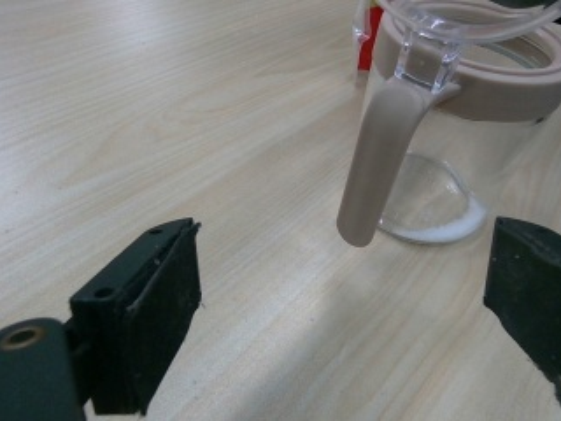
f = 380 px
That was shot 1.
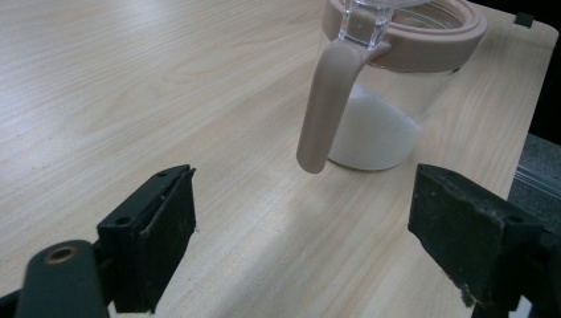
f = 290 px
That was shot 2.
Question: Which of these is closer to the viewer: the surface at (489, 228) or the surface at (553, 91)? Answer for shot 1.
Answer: the surface at (553, 91)

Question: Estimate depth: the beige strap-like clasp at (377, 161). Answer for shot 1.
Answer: ~12.9 centimetres

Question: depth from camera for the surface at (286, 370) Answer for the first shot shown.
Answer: ~14.3 centimetres

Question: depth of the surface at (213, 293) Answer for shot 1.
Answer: ~16.5 centimetres

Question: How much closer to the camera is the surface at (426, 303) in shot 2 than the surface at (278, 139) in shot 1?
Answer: 10.5 centimetres

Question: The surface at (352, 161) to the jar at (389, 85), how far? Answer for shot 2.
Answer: ~5.7 centimetres

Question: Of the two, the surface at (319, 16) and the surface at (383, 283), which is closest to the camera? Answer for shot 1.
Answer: the surface at (383, 283)

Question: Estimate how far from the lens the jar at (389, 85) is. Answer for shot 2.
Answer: ~14.6 centimetres

